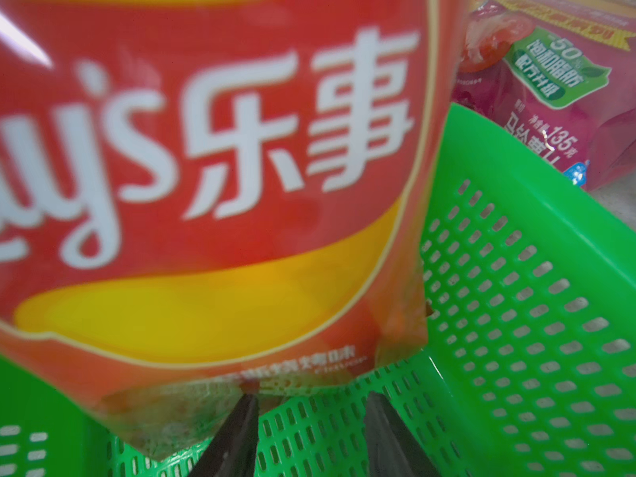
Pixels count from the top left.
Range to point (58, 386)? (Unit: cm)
7.2
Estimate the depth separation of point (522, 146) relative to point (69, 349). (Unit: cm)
3.9
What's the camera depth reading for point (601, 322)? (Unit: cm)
8.3
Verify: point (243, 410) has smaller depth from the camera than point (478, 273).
Yes.
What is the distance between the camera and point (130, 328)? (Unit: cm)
6.3
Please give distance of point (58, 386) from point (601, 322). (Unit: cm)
16.2
